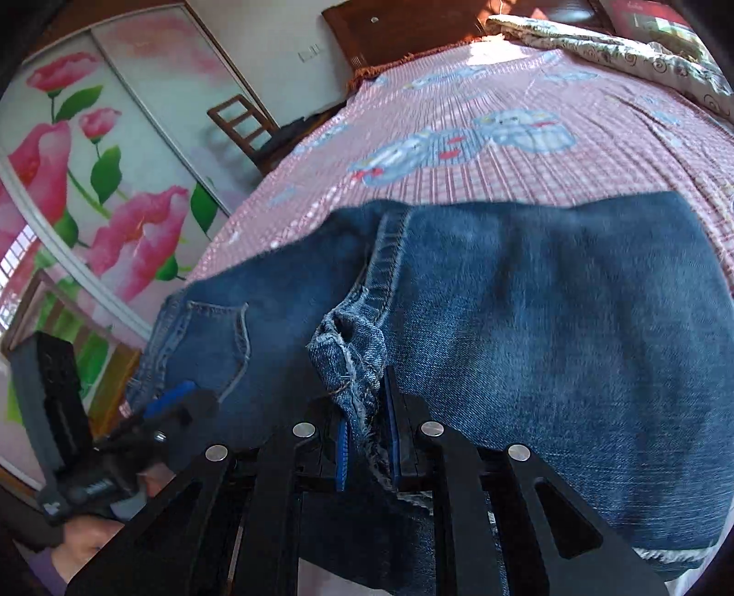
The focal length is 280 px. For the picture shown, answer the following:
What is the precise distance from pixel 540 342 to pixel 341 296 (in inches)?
4.85

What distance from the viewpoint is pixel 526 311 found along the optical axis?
0.12m

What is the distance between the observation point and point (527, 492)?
48 millimetres

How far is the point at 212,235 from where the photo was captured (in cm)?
130.9

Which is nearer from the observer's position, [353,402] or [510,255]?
[353,402]

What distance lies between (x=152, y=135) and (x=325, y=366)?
1612mm

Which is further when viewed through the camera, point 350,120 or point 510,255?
point 350,120

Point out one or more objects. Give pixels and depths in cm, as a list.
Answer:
- frayed hem (351, 358): 12.4 cm

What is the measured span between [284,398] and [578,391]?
15.4 cm

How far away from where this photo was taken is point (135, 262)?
91.7cm

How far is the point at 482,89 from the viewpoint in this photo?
413 millimetres

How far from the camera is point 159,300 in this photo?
101.6 cm

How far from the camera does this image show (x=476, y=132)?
281 mm

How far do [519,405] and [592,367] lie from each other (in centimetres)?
3.8

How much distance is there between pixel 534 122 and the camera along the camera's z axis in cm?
24.4

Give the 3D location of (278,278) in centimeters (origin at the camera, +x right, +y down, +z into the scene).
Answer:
(-7.5, -2.4, 22.9)

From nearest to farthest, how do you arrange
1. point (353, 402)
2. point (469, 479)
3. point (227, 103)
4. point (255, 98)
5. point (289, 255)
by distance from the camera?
point (469, 479) < point (353, 402) < point (289, 255) < point (227, 103) < point (255, 98)

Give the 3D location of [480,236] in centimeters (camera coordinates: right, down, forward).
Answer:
(6.3, -3.9, 14.6)
